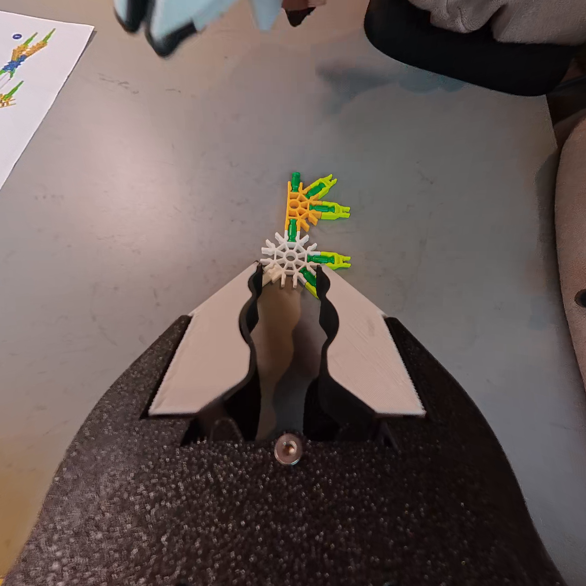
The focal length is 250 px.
Estimate the distance from the camera to point (29, 303). Round it. Use a full sentence.
Answer:
In this image, the depth of point (29, 303) is roughly 14 centimetres.
How do point (52, 513) and point (580, 97) compare, which is closer to the camera? Use a full sentence.
Answer:
Looking at point (52, 513) and point (580, 97), the camera sits closer to point (52, 513).
Point (580, 97) is how far from point (507, 85)? Round it. Use a full sentence.
Answer:
The distance separating point (507, 85) and point (580, 97) is roughly 8 centimetres.
For this image, determine the depth of point (123, 385). Round it. Use a full sentence.
Answer:
The camera is separated from point (123, 385) by 7 centimetres.
Which is nearer to the camera, would you say: point (507, 85) or point (34, 230)? Use a full sentence.
Answer:
Of the two, point (507, 85) and point (34, 230), the one nearest the camera is point (34, 230).
From this vantage point, how far off is point (536, 99)? Round it. Use a full sentence.
Answer:
From where the picture was taken, point (536, 99) is about 22 centimetres away.
